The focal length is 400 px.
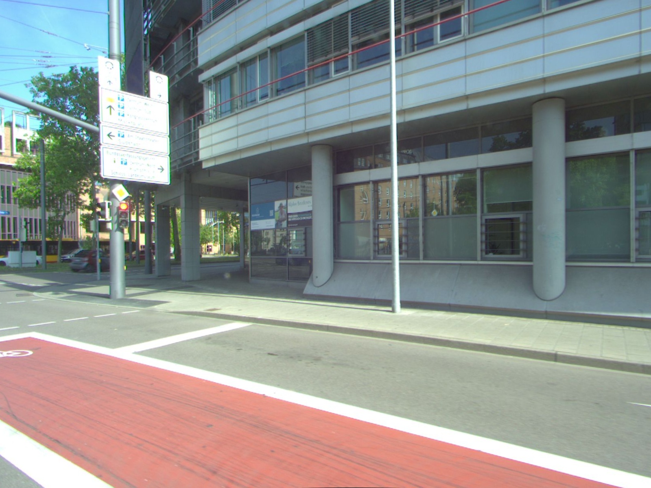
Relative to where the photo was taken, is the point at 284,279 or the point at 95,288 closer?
the point at 284,279

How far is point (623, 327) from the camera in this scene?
6938 mm

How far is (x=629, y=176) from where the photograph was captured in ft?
25.7

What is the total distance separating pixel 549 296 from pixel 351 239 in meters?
6.04

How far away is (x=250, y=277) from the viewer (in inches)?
770

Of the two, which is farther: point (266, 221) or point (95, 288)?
point (95, 288)

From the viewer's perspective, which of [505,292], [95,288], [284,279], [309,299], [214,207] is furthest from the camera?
[214,207]

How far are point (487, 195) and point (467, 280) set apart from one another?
215 cm

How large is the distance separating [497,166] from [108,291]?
1447 centimetres

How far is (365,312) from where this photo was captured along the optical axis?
9225 mm

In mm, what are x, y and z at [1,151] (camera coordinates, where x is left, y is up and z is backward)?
(43521, 11872, -56780)

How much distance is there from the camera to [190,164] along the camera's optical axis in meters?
17.7

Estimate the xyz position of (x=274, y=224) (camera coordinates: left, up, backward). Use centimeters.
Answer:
(197, 73, -1559)

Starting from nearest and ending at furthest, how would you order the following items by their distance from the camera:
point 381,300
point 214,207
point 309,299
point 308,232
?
point 381,300 < point 309,299 < point 308,232 < point 214,207

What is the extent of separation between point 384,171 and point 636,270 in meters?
6.12

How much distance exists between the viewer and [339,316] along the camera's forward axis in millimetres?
8800

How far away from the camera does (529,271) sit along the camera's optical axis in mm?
8504

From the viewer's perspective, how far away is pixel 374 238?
443 inches

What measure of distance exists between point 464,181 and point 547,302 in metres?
4.42

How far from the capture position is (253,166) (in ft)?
48.1

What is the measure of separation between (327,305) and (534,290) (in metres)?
4.93

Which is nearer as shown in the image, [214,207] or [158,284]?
[158,284]

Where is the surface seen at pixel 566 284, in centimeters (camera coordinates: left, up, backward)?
(-489, -79, -782)
